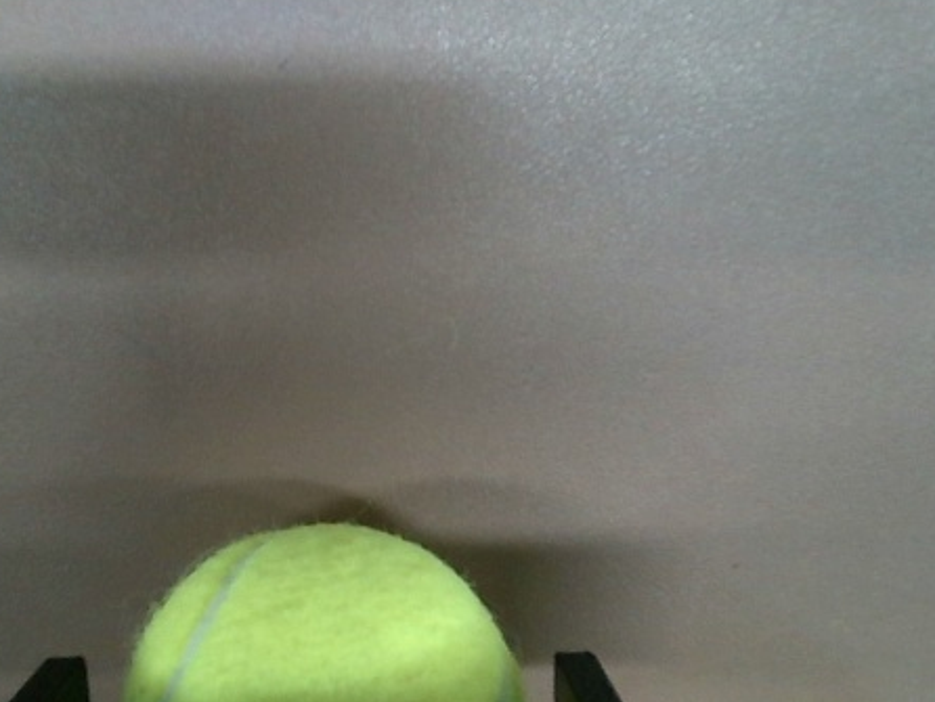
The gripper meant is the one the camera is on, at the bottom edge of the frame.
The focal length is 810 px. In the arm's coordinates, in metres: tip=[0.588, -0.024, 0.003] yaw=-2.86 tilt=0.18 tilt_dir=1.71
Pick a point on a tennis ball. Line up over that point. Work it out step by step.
Tennis ball: pixel (323, 700)
Where the gripper would land: (325, 656)
Offset right in the picture ~ 0.004 m
Offset up in the picture ~ 0.028 m, after correcting for the viewing angle (in raw pixels, the point is below the landing spot)
Picture right, in the arm's axes = (cos(yaw), sin(yaw)) = (cos(-2.86), sin(-2.86)) = (-0.961, -0.278)
Picture up, in the arm's axes = (-sin(yaw), cos(yaw)) = (0.278, -0.961)
Move = offset right * picture right + offset up * picture up = 0.004 * (-0.961, -0.278) + 0.028 * (0.278, -0.961) = (0.004, -0.028) m
Target = tip + move = (0.588, -0.024) + (0.004, -0.028) = (0.592, -0.052) m
Length of the move = sqrt(0.004**2 + (-0.028)**2) = 0.028 m
Lined up already (within 0.02 m)? 0.028 >= 0.02, so no
